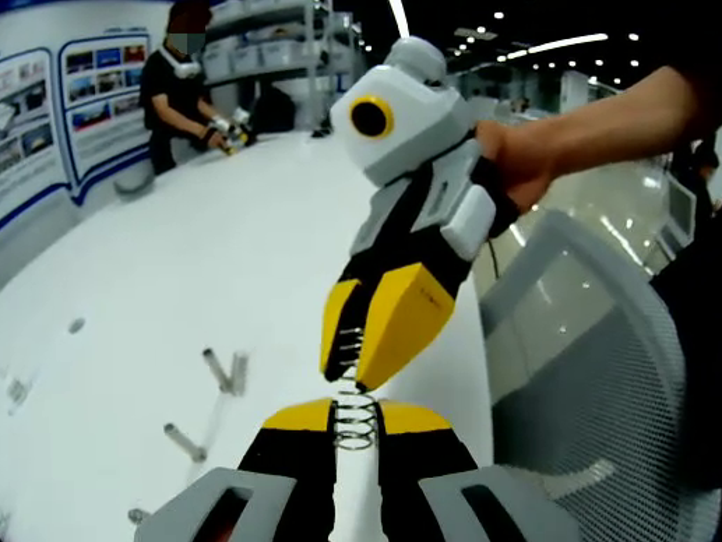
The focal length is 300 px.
- nearest pick (point 412,138, point 592,222): point 412,138
- measured depth of point 546,394: 230 millimetres
- larger camera distance point 534,105 or point 183,409: point 534,105
